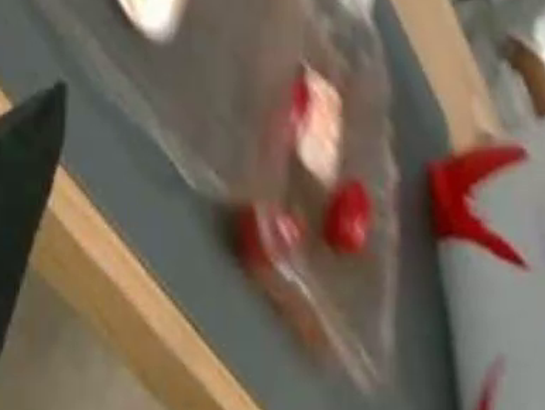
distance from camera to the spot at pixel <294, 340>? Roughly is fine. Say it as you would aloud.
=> Thirty-two centimetres.
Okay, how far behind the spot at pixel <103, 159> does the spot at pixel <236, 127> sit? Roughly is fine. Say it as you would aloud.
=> Eight centimetres.
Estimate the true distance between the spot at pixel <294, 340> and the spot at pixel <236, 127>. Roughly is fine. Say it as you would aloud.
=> Eight centimetres.
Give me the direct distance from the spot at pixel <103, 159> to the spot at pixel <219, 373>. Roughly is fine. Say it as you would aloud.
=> Eight centimetres.
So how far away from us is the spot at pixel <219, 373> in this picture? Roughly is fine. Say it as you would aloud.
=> Twenty-six centimetres.
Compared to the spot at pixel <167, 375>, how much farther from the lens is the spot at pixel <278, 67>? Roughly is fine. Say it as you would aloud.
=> Twelve centimetres.
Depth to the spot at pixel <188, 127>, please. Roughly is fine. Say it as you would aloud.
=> Twenty-eight centimetres.
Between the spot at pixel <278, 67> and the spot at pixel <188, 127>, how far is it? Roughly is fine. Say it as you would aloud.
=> Ten centimetres.
